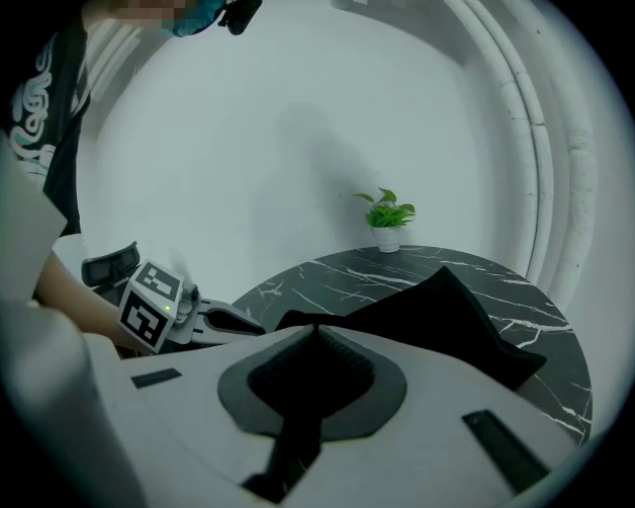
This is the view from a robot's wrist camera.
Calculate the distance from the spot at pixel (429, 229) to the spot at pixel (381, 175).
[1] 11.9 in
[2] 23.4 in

1

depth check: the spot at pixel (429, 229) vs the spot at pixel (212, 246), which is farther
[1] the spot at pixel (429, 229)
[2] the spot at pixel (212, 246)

2

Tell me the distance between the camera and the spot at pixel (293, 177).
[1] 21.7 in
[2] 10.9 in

1

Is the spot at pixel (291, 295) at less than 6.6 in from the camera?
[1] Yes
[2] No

2

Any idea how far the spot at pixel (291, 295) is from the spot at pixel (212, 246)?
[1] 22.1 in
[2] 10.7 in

1

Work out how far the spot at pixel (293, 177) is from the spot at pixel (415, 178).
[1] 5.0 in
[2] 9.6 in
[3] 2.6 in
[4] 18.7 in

4

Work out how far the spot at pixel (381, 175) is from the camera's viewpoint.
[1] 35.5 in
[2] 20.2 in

2

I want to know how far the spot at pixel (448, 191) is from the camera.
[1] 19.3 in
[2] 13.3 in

1

